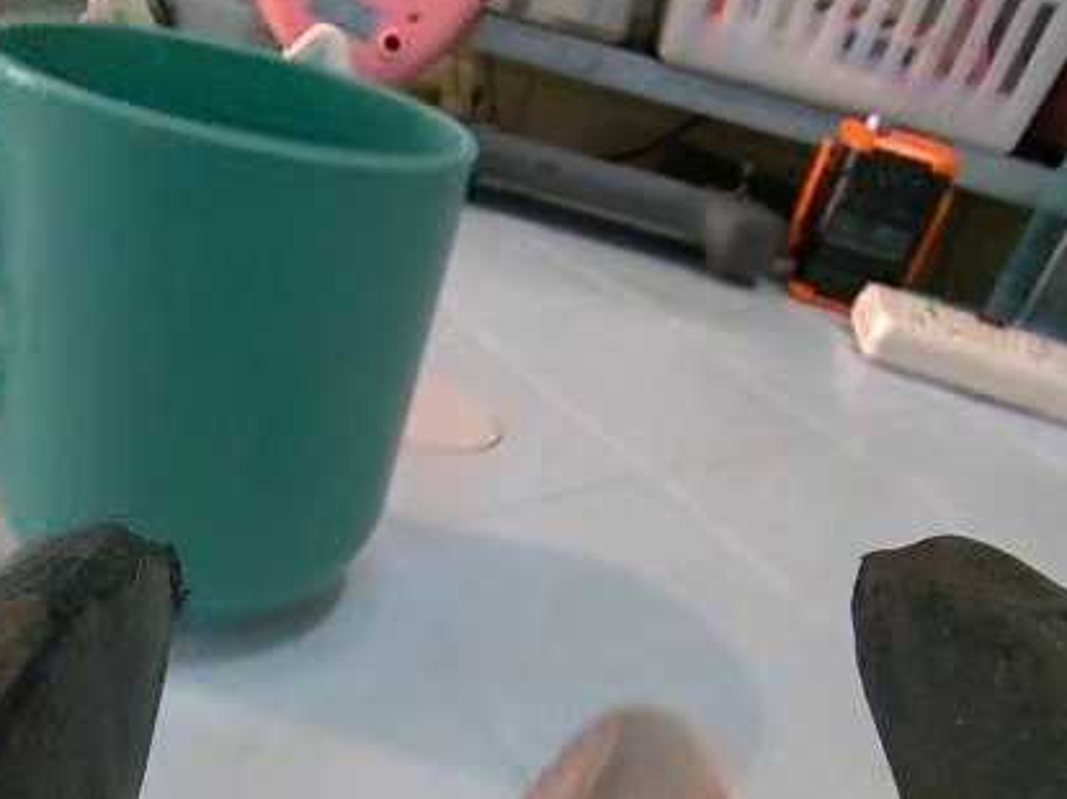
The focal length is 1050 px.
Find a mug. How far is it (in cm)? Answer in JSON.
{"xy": [202, 300], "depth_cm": 15.2}
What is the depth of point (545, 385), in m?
0.359
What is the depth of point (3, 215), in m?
0.159
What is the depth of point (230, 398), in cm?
16.2
